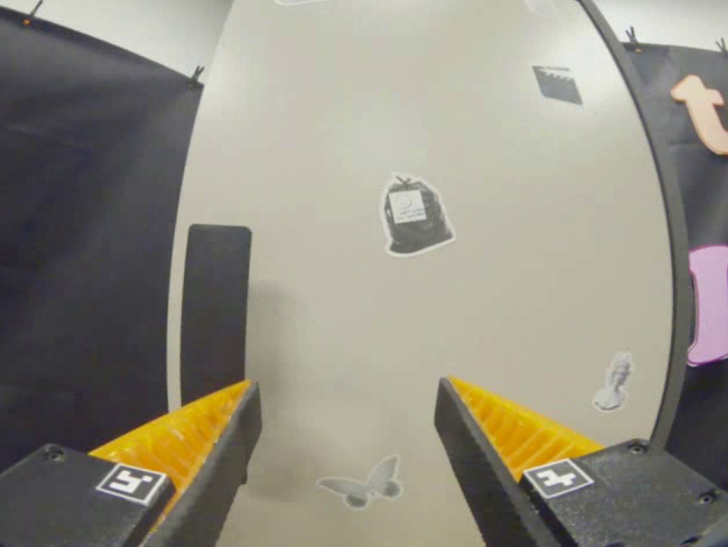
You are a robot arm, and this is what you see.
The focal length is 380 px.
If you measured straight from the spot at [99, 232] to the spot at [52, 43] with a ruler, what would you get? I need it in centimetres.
60.9 cm.

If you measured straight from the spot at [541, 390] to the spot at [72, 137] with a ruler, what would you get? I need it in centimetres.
112.8 cm.

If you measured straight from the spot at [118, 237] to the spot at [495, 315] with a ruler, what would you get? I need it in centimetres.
88.7 cm.

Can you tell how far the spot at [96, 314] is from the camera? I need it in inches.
28.3 in.

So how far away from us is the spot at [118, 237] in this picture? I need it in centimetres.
77.6 cm.

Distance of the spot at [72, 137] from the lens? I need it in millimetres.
716 mm.

